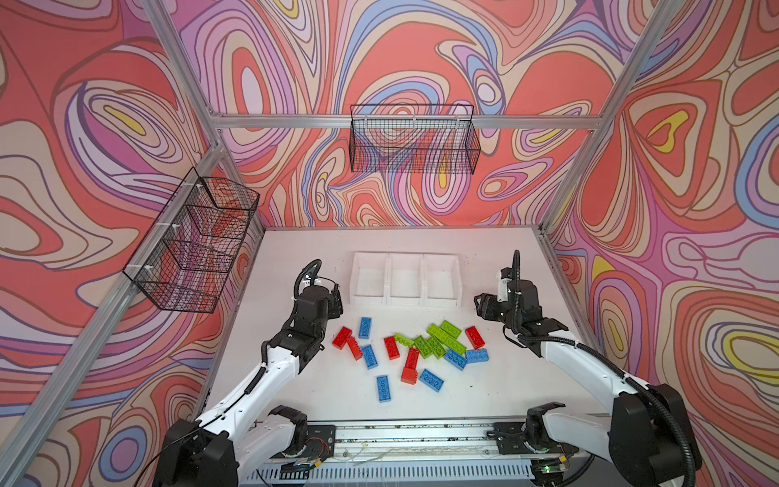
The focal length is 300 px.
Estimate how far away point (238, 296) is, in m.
1.077
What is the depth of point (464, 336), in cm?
93.6
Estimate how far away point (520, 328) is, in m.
0.661
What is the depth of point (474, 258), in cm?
114.2
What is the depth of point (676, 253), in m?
0.694
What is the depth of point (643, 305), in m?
0.783
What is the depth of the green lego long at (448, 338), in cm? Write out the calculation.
Opposite edges: (430, 325), (465, 352)
Real size ≈ 13.1 cm
Size in pixels = sqrt((465 - 430)^2 + (352 - 325)^2) = 44 px
Distance = focal length * real size / size in pixels = 300 * 13.1 / 44 = 89.3 cm
